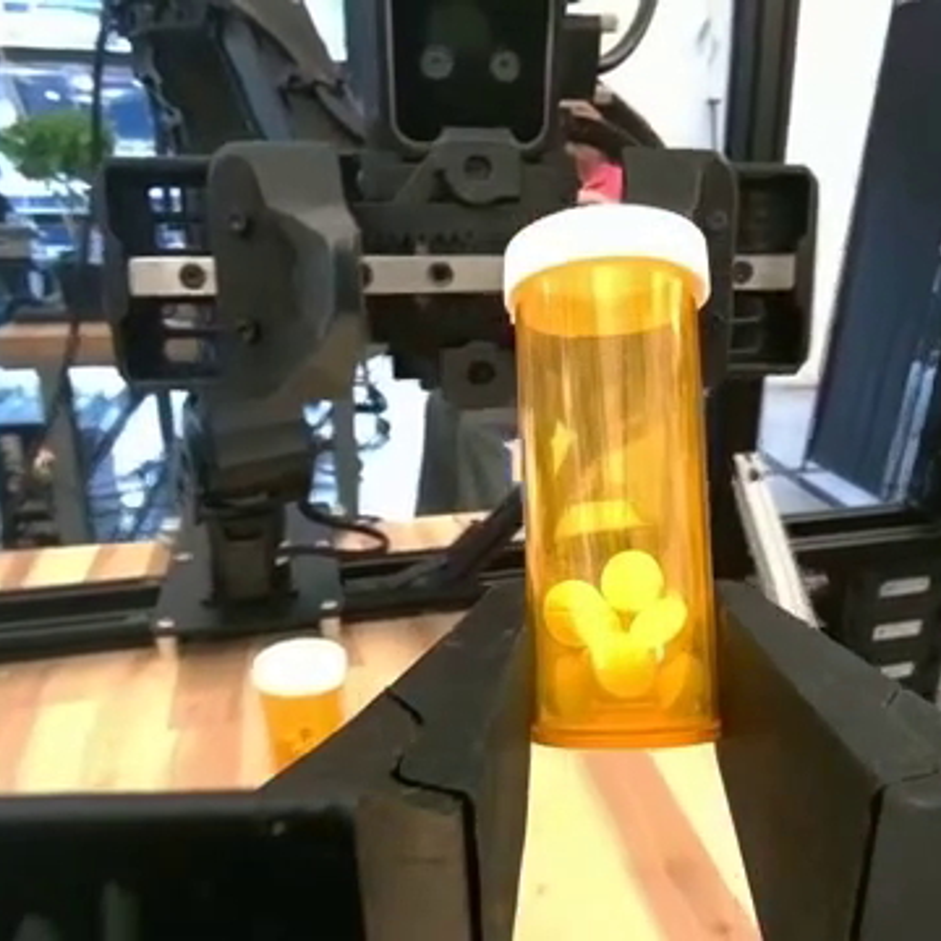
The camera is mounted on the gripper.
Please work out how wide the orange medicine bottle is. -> About 21mm.
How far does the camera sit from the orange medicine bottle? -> About 97mm.
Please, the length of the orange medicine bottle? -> About 60mm.
